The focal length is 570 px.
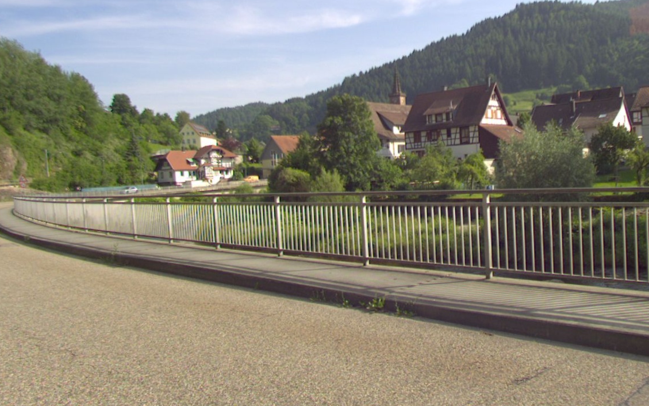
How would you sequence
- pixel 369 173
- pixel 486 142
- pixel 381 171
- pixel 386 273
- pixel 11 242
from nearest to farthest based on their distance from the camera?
pixel 386 273 < pixel 11 242 < pixel 381 171 < pixel 369 173 < pixel 486 142

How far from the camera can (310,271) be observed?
9.40 metres

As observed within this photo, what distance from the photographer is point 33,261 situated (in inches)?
580

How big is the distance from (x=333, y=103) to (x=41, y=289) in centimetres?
5888

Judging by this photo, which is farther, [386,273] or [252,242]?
[252,242]

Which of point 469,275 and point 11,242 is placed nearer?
point 469,275

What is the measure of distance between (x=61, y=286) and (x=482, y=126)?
73.0 m

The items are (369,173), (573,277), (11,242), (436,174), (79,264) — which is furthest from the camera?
(369,173)

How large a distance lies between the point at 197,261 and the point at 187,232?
10.1ft

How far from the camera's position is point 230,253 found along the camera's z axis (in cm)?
1240

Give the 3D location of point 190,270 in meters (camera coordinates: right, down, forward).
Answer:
(-2.36, 1.17, 10.73)

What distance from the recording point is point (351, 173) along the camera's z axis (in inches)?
2603

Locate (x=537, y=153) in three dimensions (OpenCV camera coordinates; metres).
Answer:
(13.74, -3.07, 35.52)

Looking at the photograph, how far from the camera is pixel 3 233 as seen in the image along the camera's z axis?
2600 cm

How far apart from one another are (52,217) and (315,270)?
19247mm

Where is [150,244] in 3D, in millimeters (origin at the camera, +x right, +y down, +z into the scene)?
(-4327, 1016, 15286)

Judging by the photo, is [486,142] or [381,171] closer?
[381,171]

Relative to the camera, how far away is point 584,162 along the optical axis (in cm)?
3577

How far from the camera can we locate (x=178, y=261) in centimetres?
1152

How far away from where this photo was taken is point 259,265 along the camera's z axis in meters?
10.2

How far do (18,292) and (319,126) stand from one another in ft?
189

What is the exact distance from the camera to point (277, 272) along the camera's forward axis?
368 inches

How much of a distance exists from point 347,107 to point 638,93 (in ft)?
129
